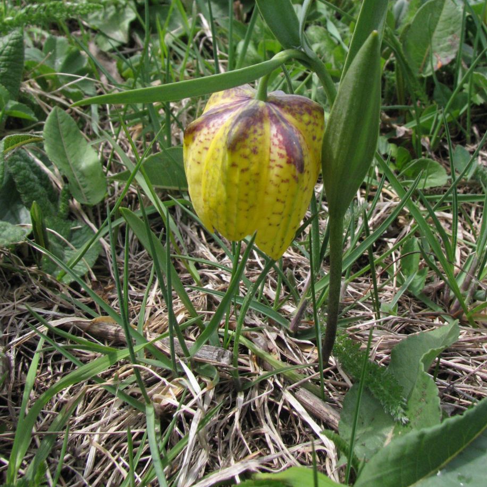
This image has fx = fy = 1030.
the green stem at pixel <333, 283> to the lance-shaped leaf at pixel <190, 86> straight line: 0.073 metres.
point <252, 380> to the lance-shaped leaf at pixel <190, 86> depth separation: 0.062 metres.
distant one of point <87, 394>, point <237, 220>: Point <87, 394>.
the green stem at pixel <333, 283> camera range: 0.268 metres.
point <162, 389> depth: 0.286 metres.
